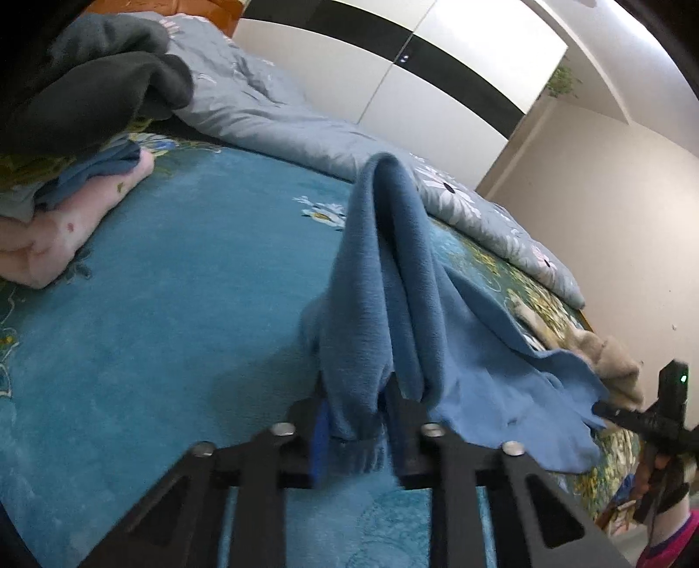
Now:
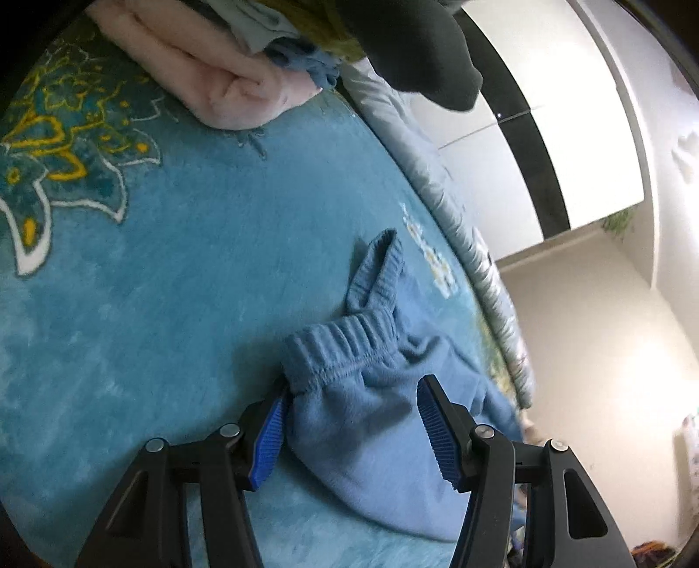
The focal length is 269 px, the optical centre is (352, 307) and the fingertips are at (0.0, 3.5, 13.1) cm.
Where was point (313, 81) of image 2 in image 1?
[113, 174]
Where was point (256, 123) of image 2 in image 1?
[64, 261]
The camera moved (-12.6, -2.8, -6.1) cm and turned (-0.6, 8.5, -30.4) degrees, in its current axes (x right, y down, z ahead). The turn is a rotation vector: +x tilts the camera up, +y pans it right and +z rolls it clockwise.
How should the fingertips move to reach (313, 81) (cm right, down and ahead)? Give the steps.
Same point in image 1: (113, 174)
Lens distortion: too large to triangulate
Depth by eye ≈ 19.1 cm
Right of the camera ≈ -3.8 cm
Down from the camera ≈ -22.1 cm
From the fingertips = (right, down, depth) - fingertips = (-3.8, -22.1, 19.1) - (0.0, 3.5, 13.1) = (-3.8, -25.6, 6.0) cm
Is that point where the fingertips would close? no
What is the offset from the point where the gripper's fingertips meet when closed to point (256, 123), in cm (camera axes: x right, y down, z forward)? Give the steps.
Same point in image 1: (64, 261)
Lens distortion: too large to triangulate
Depth by eye ≈ 14.1 cm
Right of the camera ≈ -6.5 cm
Down from the camera ≈ -12.3 cm
From the fingertips = (right, down, depth) - fingertips = (-6.5, -12.3, 14.1) - (0.0, 3.5, 13.1) = (-6.5, -15.8, 1.0) cm
Is that point where the fingertips would close? no
